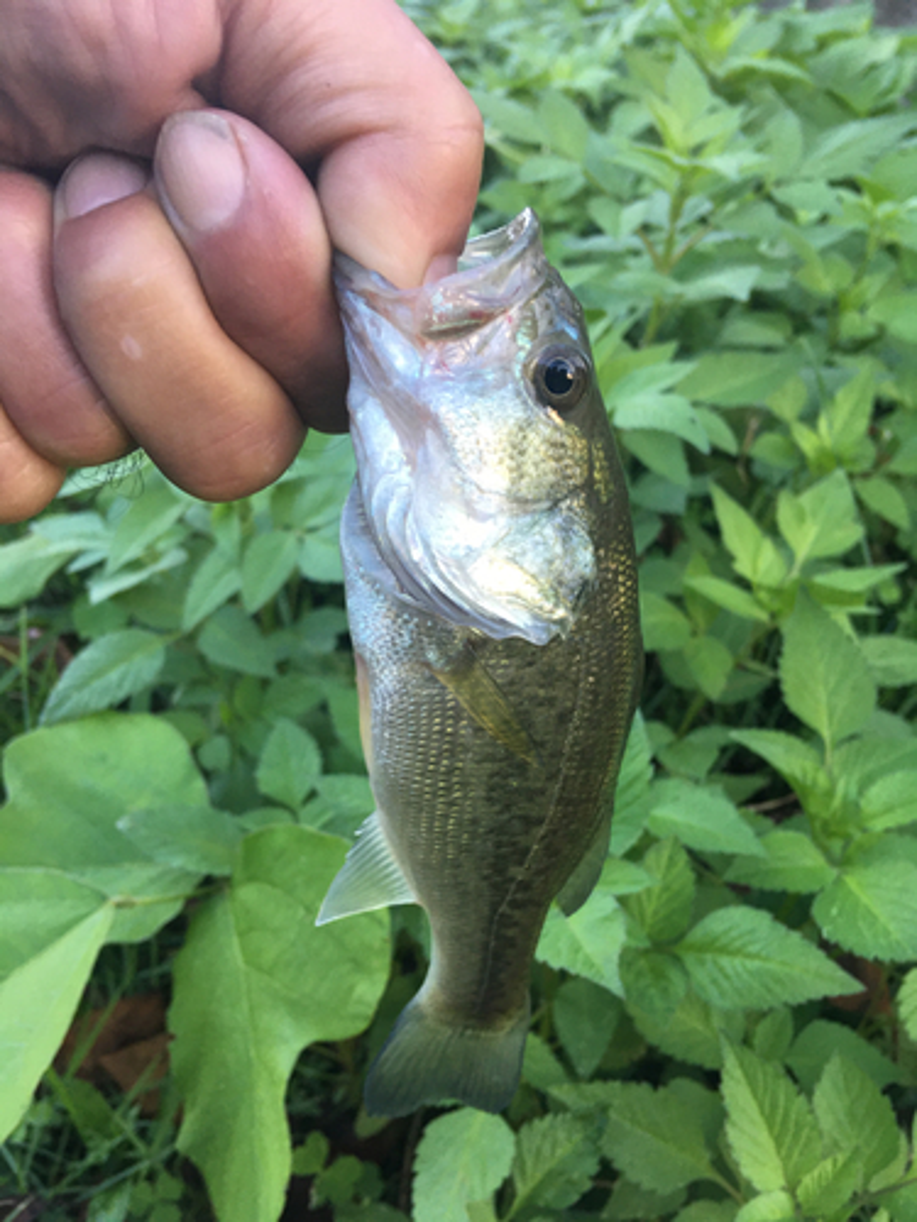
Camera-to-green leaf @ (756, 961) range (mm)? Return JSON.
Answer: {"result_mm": 245}
